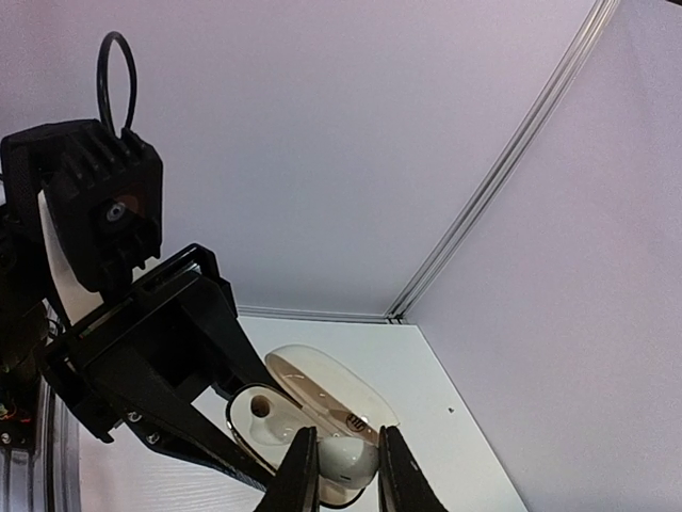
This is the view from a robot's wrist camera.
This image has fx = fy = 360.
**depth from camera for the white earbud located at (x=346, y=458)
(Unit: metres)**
0.080

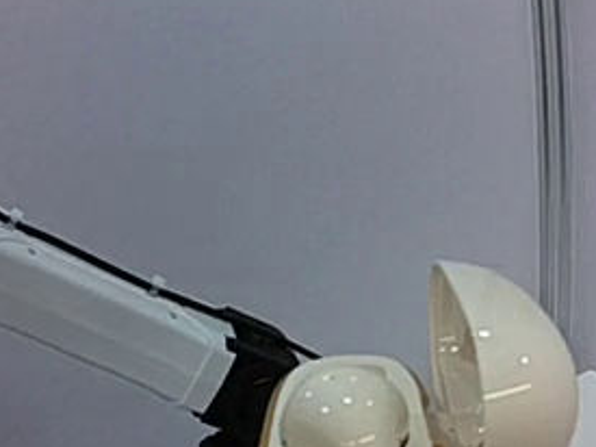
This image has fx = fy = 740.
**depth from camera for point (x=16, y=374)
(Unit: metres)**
0.683

